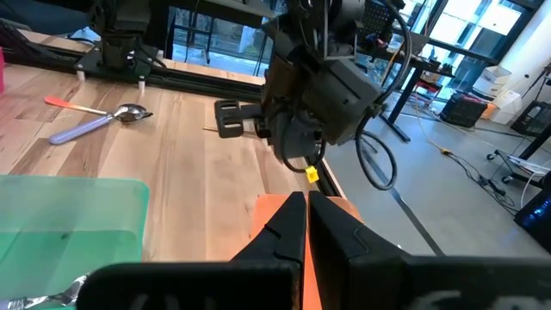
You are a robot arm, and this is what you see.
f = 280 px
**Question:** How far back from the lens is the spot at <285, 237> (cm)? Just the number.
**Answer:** 6.8

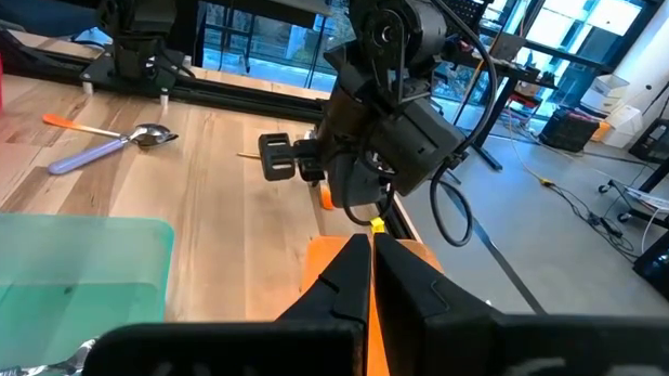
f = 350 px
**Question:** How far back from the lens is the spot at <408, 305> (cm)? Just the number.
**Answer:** 6.5

